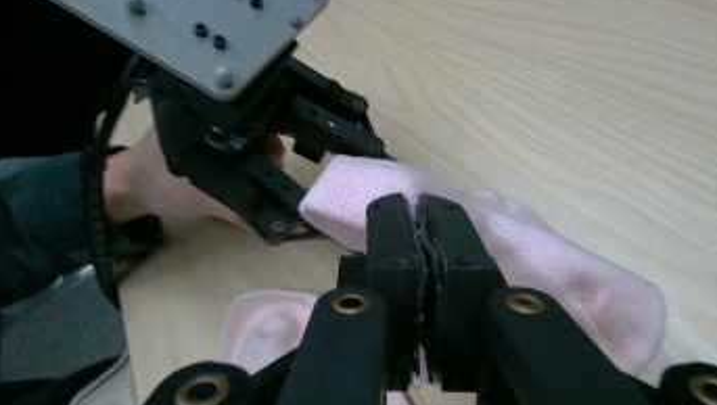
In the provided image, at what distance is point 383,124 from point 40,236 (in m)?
0.224

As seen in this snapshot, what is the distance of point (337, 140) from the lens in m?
0.223

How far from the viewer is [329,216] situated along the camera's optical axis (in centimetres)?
16.2

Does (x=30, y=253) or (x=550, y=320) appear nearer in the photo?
(x=550, y=320)

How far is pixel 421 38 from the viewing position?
0.362 m

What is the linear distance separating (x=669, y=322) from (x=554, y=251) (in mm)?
84

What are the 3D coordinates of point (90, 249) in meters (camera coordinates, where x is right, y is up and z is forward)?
(-0.160, -0.028, 0.275)

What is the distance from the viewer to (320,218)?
0.165m

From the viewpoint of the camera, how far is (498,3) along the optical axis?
0.354 meters

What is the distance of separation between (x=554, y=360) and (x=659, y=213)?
0.192m

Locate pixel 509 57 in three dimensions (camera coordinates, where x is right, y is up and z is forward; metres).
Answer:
(0.105, 0.101, 0.313)

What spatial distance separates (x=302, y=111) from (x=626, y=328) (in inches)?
6.27

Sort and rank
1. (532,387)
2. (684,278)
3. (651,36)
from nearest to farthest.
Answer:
(532,387) → (684,278) → (651,36)

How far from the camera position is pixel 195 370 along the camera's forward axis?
6.3 cm

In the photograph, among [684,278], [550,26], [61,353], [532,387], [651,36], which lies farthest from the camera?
[61,353]

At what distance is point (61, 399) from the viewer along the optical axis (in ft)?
1.145

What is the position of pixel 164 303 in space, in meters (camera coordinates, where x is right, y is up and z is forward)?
(-0.123, -0.065, 0.290)

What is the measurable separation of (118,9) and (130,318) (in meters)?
0.211

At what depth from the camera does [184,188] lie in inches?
9.58

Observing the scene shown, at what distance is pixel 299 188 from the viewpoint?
0.197 meters

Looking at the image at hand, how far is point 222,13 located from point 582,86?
0.217 meters

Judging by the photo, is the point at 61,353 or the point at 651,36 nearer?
the point at 651,36
